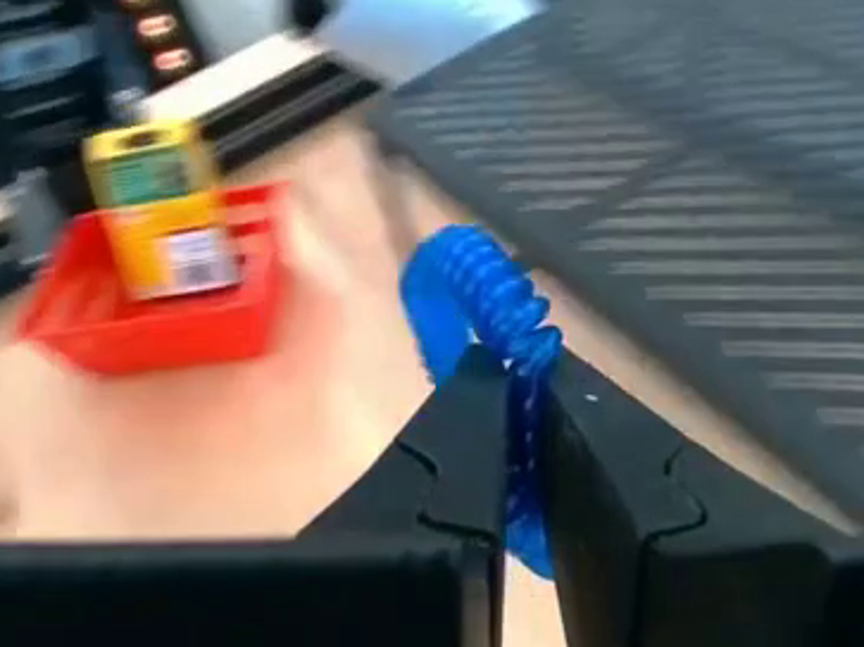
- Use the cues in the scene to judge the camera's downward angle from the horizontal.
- 47 deg
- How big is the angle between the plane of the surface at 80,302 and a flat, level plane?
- 67 deg
